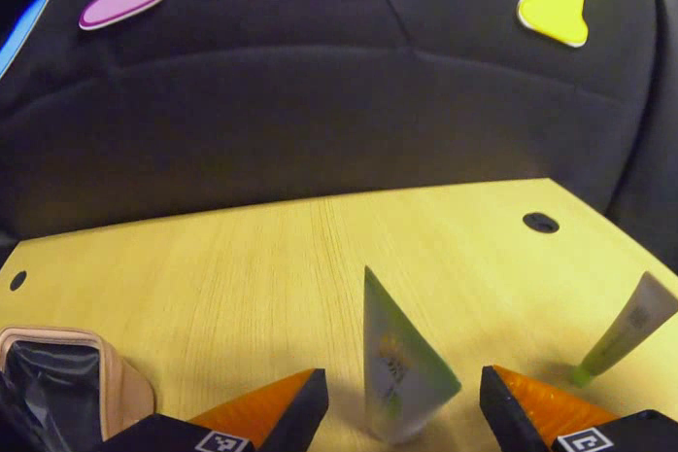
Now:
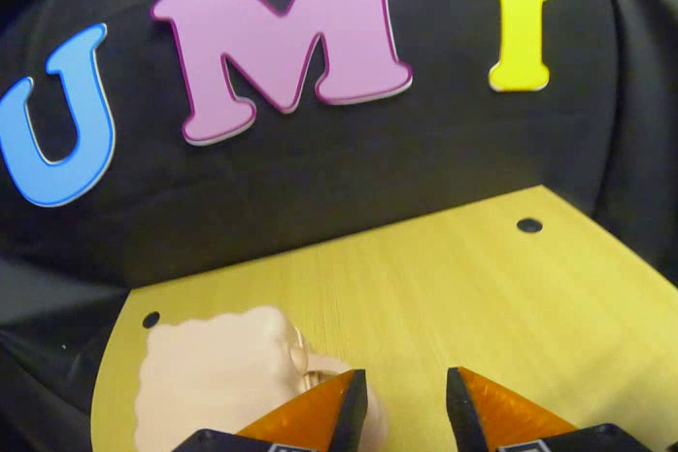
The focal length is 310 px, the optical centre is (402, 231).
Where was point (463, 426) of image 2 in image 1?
on the gripper
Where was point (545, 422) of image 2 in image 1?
on the gripper
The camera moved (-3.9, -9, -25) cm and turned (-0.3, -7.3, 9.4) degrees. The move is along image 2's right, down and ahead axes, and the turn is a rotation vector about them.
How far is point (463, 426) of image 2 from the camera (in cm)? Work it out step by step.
Same point in image 1: it moves with the camera, so can't triangulate
Depth ≈ 9.2 cm
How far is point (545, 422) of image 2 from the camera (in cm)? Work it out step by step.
Same point in image 1: it moves with the camera, so can't triangulate
Depth ≈ 8.2 cm
